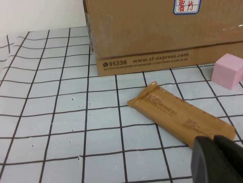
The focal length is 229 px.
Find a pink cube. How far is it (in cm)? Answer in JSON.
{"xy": [228, 70], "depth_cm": 34.6}
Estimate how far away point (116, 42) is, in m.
0.355
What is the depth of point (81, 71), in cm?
42.4
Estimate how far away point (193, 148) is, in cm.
11.3
